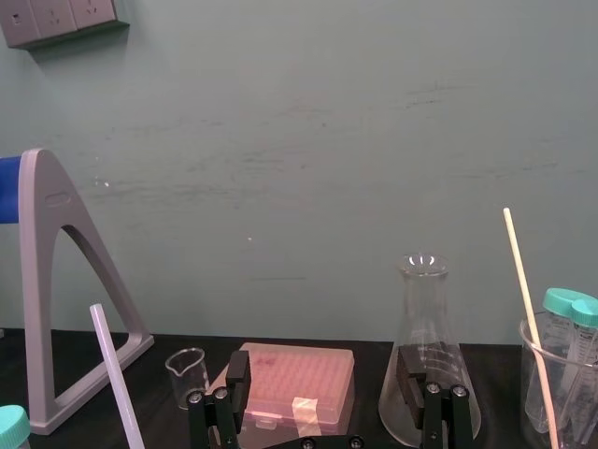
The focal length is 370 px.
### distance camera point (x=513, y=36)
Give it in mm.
around 541 millimeters

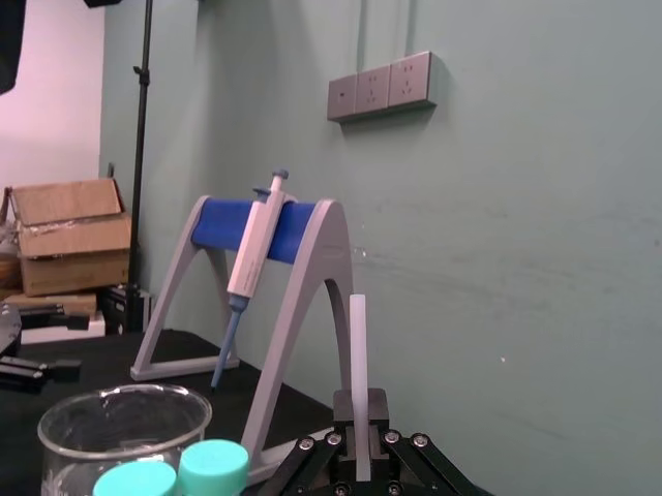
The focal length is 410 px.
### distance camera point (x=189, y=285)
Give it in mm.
around 1554 millimeters

